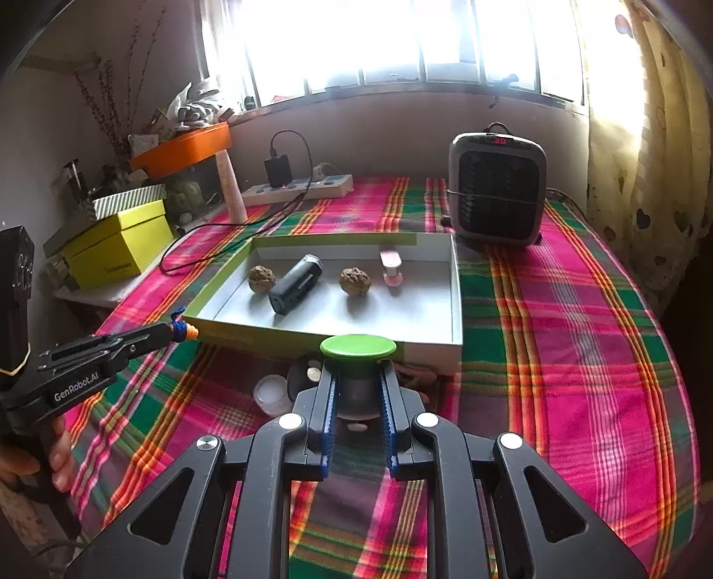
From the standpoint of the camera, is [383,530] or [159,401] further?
[159,401]

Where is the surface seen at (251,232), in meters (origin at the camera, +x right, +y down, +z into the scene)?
(-0.175, -0.112, 0.435)

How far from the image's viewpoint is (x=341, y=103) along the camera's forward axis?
0.520m

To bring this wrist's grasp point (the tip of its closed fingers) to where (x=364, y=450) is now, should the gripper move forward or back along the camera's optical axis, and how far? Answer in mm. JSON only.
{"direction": "forward", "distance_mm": 24}

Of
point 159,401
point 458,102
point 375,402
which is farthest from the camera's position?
point 458,102

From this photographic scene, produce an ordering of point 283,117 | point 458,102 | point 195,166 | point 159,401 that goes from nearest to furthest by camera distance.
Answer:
point 159,401 < point 458,102 < point 195,166 < point 283,117

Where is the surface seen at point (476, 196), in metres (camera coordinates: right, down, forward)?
(0.138, -0.116, 0.274)

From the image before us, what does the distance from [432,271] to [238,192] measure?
0.380 metres

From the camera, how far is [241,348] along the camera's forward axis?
8.90 inches

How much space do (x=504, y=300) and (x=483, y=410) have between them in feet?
0.385

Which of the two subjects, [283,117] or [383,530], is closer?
[383,530]

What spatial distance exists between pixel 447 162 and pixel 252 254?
47.5cm

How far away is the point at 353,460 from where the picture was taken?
150 millimetres

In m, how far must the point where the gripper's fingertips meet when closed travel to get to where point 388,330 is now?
0.102

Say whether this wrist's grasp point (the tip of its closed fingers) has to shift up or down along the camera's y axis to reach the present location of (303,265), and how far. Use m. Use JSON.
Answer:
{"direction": "up", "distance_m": 0.069}

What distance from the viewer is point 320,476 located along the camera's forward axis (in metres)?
0.066

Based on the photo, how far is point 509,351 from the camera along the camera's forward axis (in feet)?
0.626

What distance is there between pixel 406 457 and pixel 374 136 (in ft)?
2.101

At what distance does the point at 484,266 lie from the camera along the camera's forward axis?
0.278 meters

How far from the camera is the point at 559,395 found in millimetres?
151

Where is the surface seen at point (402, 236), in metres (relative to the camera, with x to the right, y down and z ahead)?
(0.051, -0.065, 0.281)

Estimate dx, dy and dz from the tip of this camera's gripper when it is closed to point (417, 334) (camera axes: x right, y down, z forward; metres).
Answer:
(0.050, -0.007, 0.090)

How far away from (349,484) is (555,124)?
74.8 centimetres

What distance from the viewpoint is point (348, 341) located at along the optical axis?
0.122 metres

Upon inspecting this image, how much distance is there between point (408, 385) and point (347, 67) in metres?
0.677

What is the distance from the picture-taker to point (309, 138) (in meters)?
0.585

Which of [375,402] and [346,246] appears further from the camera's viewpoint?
[346,246]
